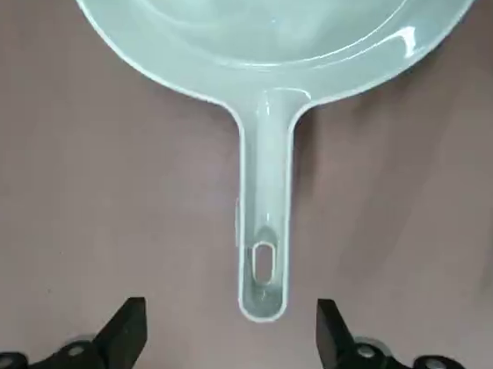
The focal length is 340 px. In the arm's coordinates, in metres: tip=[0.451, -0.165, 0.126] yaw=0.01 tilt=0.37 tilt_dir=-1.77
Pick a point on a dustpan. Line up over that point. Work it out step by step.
Dustpan: at (271, 25)
Going straight down, the gripper lands at: (244, 248)
Error right in the picture ≈ 0.010 m
Error up in the picture ≈ 0.113 m
Picture right, in the arm's axes = (cos(yaw), sin(yaw)) = (cos(0.01), sin(0.01)) = (1.000, 0.010)
Picture up, in the arm's axes = (-sin(yaw), cos(yaw)) = (-0.010, 1.000)
Move = error right × picture right + error up × picture up = 0.010 × (1.000, 0.010) + 0.113 × (-0.010, 1.000) = (0.009, 0.113) m
New position = tip + move = (0.451, -0.165) + (0.009, 0.113) = (0.460, -0.052) m
Length of the move = √(0.009² + 0.113²) = 0.113 m
Already lined up (within 0.02 m)? 0.113 ≥ 0.02, so no
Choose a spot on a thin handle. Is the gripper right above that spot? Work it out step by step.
Thin handle: at (266, 184)
Going straight down, the gripper lands at: (244, 248)
Error right in the picture ≈ 0.011 m
Error up in the picture ≈ 0.032 m
Picture right, in the arm's axes = (cos(yaw), sin(yaw)) = (cos(0.01), sin(0.01)) = (1.000, 0.010)
Picture up, in the arm's axes = (-sin(yaw), cos(yaw)) = (-0.010, 1.000)
Move = error right × picture right + error up × picture up = 0.011 × (1.000, 0.010) + 0.032 × (-0.010, 1.000) = (0.011, 0.032) m
New position = tip + move = (0.451, -0.165) + (0.011, 0.032) = (0.462, -0.133) m
Length of the move = √(0.011² + 0.032²) = 0.034 m
Lined up (within 0.02 m)? 0.034 ≥ 0.02, so no
